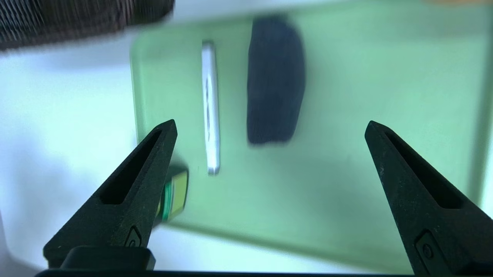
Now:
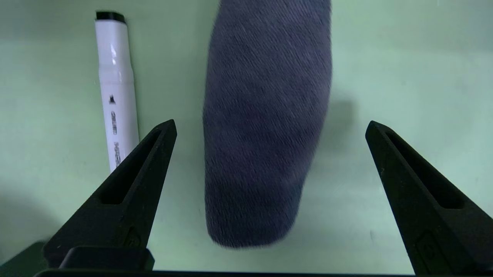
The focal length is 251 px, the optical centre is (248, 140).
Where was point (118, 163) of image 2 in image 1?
[206, 118]
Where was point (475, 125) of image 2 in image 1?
[403, 90]
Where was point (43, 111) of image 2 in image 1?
[174, 96]
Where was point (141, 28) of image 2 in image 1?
[219, 52]
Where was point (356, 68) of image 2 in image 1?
[327, 62]
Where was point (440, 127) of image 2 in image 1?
[381, 92]
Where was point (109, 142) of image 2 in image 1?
[203, 107]
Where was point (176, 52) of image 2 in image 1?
[236, 62]
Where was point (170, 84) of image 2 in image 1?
[232, 78]
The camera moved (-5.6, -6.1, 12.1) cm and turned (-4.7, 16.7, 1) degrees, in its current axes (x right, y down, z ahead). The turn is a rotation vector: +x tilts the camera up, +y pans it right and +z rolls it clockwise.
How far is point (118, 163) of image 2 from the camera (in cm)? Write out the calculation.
In image 1: (206, 118)
Lens distortion: small
Without the rotation = (206, 118) rotated by (4.7, -16.7, -1) degrees = (123, 95)
Disparity in y = 95 − 163 = -68 px
Pixels from centre = 95 − 140 = -45 px
Depth = (focal length × move down − pixels from centre × move ahead) / disparity = (251 × (-6.1) − (-45) × 12.1) / (-68) = (-1531.1 − (-544.5)) / (-68) = -986.6 / (-68) = 14.5 cm
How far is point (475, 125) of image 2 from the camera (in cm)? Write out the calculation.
In image 1: (403, 90)
Lens distortion: small
Without the rotation = (403, 90) rotated by (4.7, -16.7, -1) degrees = (316, 74)
Disparity in x = 316 − 475 = -159 px
Pixels from centre = 316 − 248 = 68 px
Depth = (focal length × move right − pixels from centre × move ahead) / disparity = (251 × (-5.6) − 68 × 12.1) / (-159) = (-1405.6 − 822.8) / (-159) = -2228.4 / (-159) = 14.0 cm
